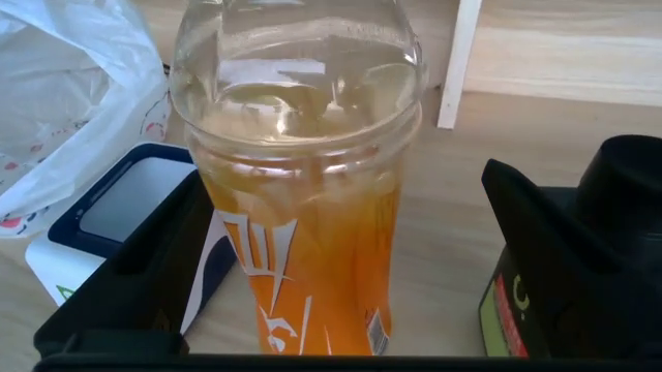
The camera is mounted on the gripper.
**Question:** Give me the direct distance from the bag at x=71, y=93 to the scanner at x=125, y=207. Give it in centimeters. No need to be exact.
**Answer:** 35

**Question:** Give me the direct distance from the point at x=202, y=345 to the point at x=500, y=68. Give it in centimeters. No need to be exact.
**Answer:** 42

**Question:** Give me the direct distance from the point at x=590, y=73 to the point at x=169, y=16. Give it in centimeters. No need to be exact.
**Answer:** 56

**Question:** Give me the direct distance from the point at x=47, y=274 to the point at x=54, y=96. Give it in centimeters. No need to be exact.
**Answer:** 36

